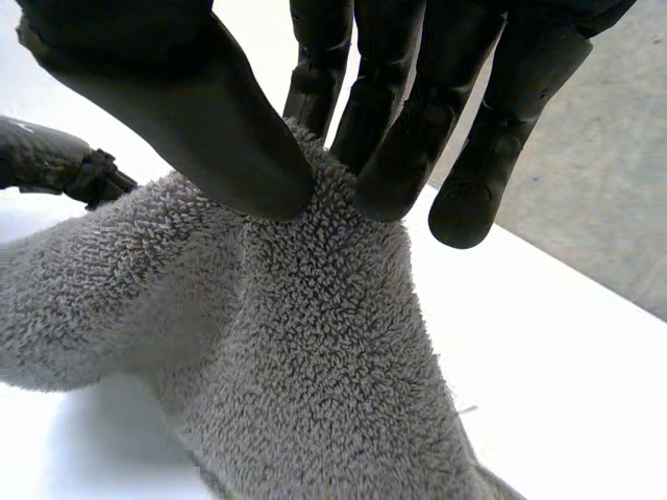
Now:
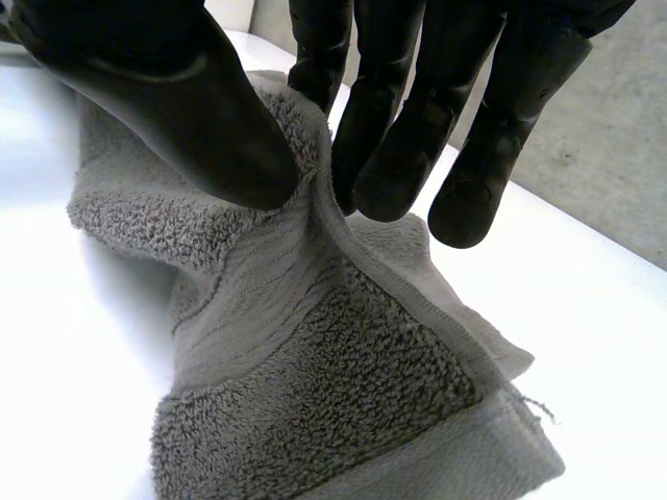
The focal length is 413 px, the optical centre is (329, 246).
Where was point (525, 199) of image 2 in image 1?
out of view
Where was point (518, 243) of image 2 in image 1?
out of view
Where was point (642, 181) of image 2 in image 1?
out of view
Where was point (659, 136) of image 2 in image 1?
out of view
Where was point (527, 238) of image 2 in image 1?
out of view
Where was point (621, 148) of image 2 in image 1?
out of view
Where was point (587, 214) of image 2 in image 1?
out of view
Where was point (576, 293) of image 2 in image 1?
out of view
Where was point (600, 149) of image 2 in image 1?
out of view
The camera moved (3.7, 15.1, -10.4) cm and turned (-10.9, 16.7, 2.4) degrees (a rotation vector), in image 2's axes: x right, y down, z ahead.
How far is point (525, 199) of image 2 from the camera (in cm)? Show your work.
In image 1: out of view, so can't triangulate
Depth by eye ≈ 65.6 cm
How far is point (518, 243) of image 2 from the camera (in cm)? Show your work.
In image 1: out of view, so can't triangulate
Depth by eye ≈ 50.9 cm
